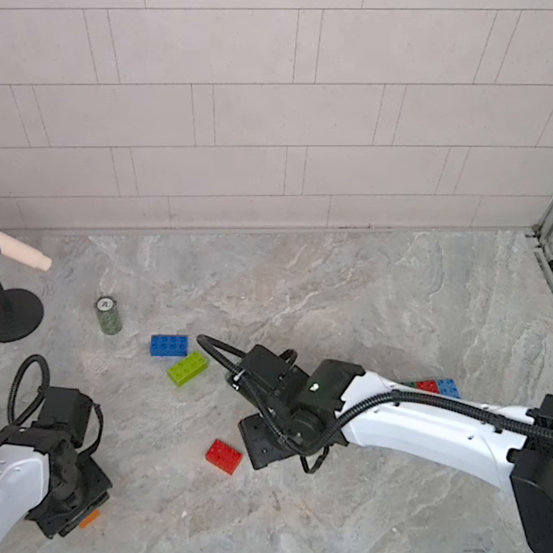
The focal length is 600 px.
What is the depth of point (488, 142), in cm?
109.5
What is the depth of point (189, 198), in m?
1.188
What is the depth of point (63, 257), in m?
1.169
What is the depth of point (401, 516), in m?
0.854
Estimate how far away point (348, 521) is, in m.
0.851
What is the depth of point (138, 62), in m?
0.970
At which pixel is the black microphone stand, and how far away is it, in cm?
(10, 316), 105.7 cm
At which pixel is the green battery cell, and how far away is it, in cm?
(107, 308), 101.1 cm
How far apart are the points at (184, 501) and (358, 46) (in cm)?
75.2
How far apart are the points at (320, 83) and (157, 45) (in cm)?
27.5
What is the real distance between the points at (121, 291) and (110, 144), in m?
0.269
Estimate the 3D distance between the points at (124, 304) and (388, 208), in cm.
56.3
